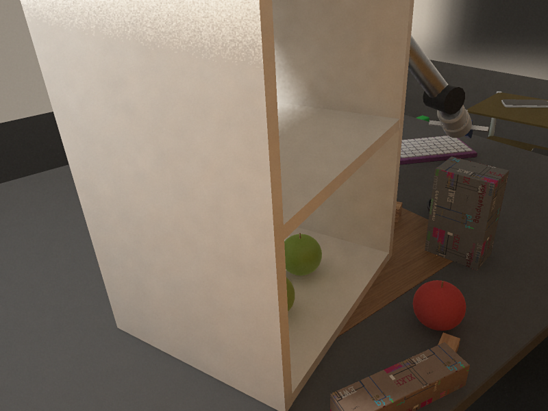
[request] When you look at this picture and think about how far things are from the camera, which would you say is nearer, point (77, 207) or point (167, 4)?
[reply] Point (167, 4)
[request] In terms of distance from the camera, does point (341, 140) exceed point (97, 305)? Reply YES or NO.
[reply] NO
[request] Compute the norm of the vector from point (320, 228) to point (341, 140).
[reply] 278 mm
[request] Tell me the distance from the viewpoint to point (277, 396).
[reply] 563 mm
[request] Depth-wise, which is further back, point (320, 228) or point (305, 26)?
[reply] Point (320, 228)
